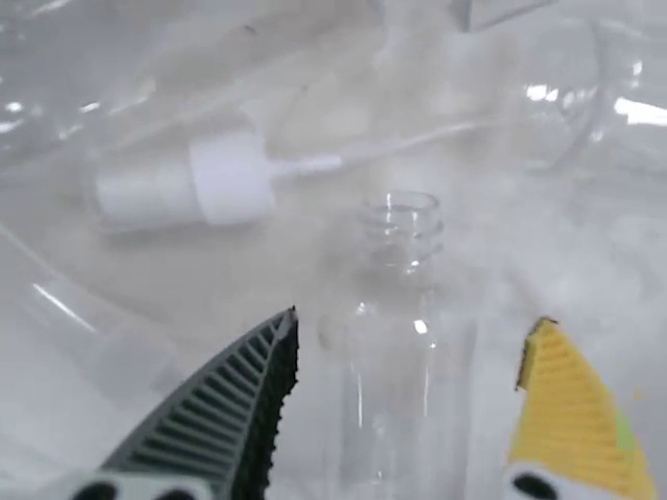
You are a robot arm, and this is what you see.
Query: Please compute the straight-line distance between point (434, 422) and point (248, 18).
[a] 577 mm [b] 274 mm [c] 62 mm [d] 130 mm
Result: [d]
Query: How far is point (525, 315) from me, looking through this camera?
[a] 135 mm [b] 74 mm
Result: [a]
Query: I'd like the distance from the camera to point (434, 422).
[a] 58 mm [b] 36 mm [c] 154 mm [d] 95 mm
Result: [c]
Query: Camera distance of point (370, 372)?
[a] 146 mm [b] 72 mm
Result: [a]
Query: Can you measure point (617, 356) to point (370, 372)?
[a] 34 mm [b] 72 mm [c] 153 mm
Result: [b]
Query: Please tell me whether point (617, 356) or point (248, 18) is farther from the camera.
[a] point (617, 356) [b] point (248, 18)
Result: [a]
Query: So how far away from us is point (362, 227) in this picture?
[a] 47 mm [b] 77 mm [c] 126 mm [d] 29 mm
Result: [c]
